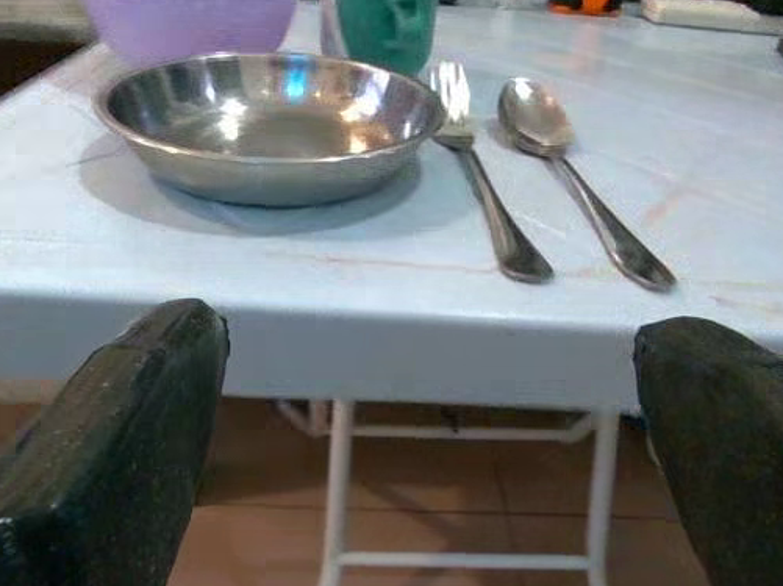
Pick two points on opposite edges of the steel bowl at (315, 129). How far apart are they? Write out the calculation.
Real span ≈ 13.0 cm
Edge pixels: (113, 129), (435, 129)
Apparent span = 435 − 113 = 322 px
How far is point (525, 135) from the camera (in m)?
0.330
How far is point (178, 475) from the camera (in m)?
0.079
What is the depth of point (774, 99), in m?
0.467
